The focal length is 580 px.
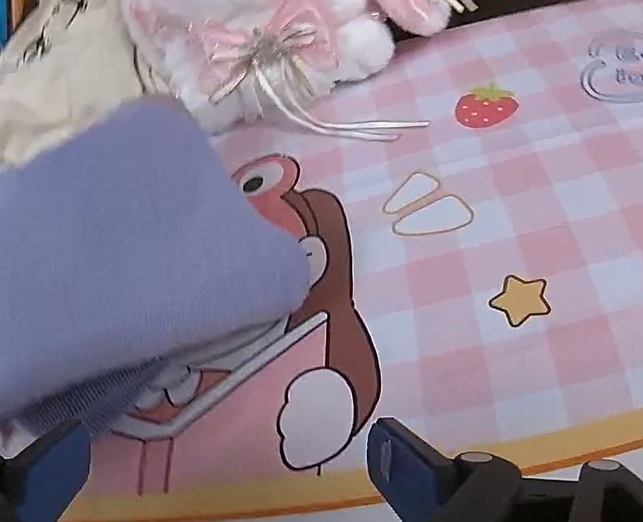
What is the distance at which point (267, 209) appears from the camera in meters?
0.325

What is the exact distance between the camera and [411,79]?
14.37 inches

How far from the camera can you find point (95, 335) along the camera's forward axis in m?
0.218

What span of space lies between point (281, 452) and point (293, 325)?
6.2cm

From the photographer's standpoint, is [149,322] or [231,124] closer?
[149,322]

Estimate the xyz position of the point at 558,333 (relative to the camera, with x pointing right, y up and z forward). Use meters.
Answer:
(0.093, -0.027, 0.213)

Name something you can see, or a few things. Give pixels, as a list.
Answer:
- lavender garment (55, 268)

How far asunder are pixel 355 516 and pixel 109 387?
123 millimetres

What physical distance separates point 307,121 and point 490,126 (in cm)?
11.9

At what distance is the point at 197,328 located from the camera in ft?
0.776

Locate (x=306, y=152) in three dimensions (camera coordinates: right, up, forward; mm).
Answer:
(-8, 65, 348)

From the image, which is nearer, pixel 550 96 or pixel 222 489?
pixel 222 489

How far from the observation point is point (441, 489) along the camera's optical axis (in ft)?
0.314

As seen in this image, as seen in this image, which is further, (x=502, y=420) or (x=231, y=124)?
(x=231, y=124)

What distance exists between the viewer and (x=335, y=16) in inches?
13.48

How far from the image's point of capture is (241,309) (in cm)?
24.3

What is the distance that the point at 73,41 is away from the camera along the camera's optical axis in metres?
0.418
